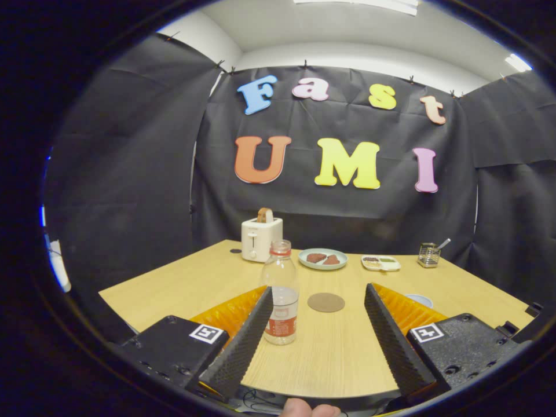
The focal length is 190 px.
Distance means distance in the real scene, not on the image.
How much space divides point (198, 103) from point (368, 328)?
4.793ft

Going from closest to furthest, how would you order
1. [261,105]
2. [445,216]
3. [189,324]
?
[189,324] → [445,216] → [261,105]

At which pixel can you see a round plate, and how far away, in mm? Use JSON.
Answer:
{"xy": [322, 259], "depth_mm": 687}

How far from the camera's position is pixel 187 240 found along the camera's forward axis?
1022 mm

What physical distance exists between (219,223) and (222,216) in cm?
5.2

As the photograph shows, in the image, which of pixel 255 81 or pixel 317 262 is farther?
pixel 255 81

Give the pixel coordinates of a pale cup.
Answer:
(420,300)

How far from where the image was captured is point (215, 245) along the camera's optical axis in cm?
86.6

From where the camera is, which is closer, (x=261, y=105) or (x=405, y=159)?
(x=405, y=159)

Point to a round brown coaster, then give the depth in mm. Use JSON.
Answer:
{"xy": [326, 302], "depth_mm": 391}

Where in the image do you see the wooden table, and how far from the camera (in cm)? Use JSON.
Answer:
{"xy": [174, 295], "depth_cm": 39.2}

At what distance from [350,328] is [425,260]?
525 mm

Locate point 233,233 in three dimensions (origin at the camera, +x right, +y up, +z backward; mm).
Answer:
(-247, -151, -1020)

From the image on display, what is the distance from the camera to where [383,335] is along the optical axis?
0.073 metres

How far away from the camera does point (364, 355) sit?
19.7 cm

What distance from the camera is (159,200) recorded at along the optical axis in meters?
0.852

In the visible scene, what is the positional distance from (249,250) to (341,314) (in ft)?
1.411

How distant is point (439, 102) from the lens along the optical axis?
0.790m

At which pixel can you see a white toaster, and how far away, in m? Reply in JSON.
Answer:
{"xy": [260, 238], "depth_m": 0.673}

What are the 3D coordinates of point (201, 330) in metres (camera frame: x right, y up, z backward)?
(-0.043, -0.066, -0.069)

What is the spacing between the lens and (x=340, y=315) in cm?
33.4

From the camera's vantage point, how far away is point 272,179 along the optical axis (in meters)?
0.973

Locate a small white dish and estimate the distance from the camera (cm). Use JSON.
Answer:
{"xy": [380, 263], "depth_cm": 60.7}
